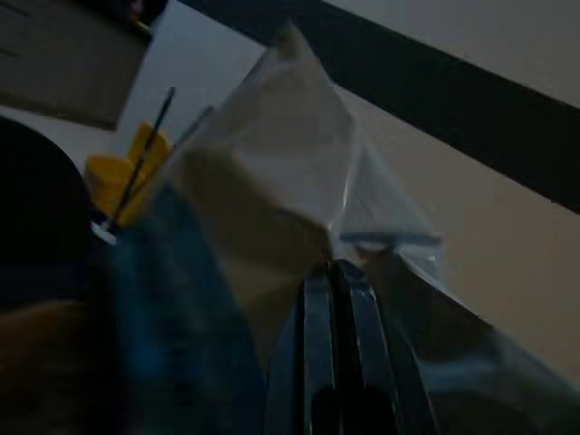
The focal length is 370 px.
From where this photo was taken, how far away is point (382, 262)? Round it.
Depth: 5 in.
Say the depth of point (362, 362). Round it.
Looks like 3 in.
What depth would a depth sensor at the camera report for point (285, 368)? Round it.
Point (285, 368) sits about 3 in away.
Estimate the real-world distance between point (518, 382) and point (310, 412). Round it.
Roughly 2 in.
Estimate the camera's range to point (518, 382). Round it.
Looks like 3 in.
So which is further, point (310, 412) or point (263, 249)?
I think point (263, 249).
